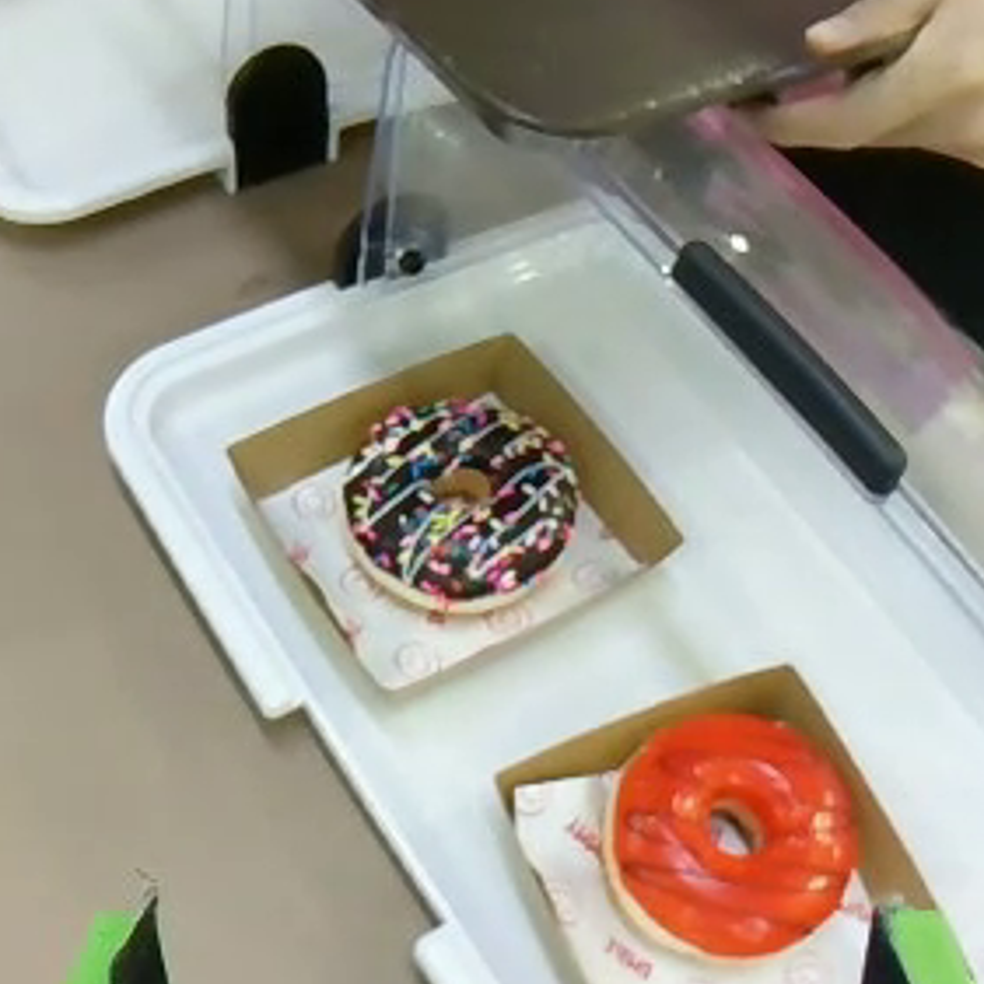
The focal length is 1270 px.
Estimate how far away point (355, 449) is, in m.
0.531
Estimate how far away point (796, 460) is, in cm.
57.2
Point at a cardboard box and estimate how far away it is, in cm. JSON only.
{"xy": [327, 435], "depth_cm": 52.2}
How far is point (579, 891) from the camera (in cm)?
43.9
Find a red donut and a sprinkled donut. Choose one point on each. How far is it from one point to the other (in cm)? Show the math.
Red donut: at (740, 891), depth ≈ 42.7 cm
Sprinkled donut: at (460, 492), depth ≈ 49.8 cm
Gap across the image ≈ 17.4 cm
Depth gap = 49.8 - 42.7 = 7.1 cm
Total distance = √(gap across the image² + depth gap²) = √(17.4² + 7.1²) = 18.8 cm
